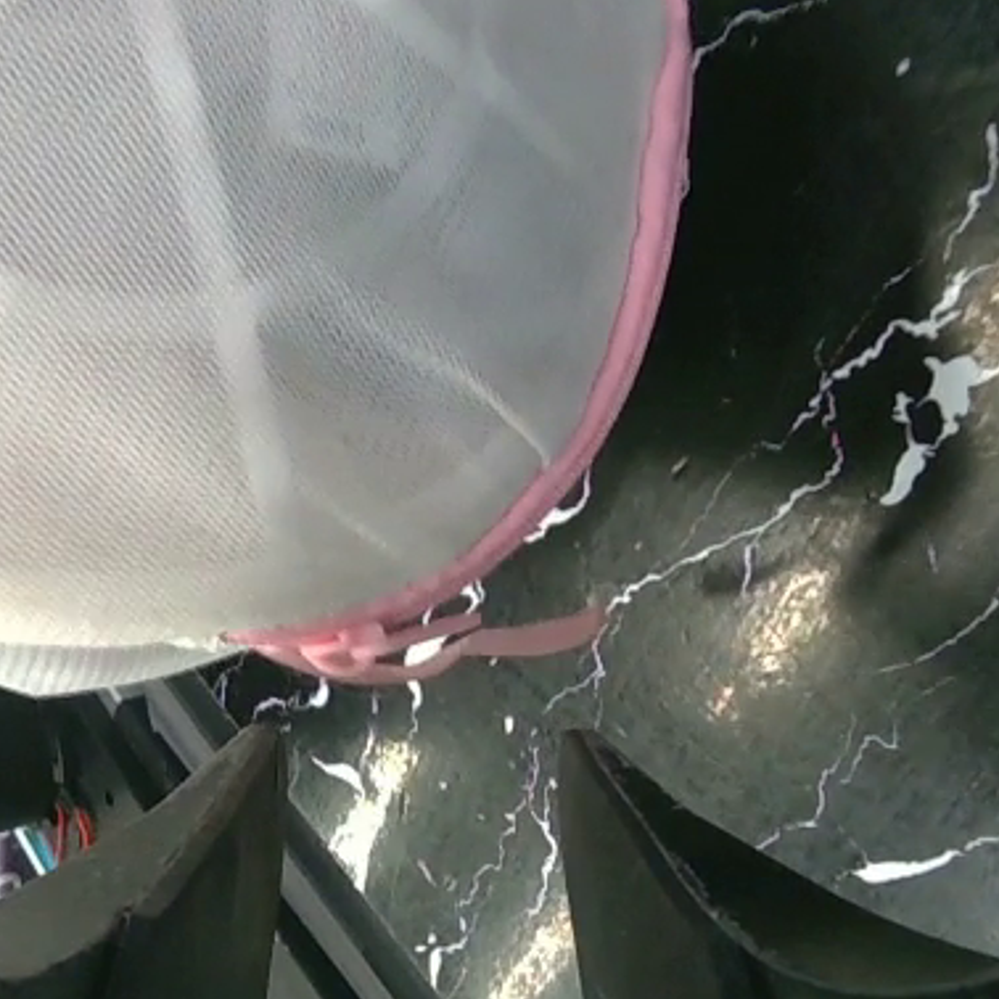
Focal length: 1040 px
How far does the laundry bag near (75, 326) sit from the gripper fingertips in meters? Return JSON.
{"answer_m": 0.075}
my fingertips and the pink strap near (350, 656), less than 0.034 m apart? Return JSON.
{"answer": true}
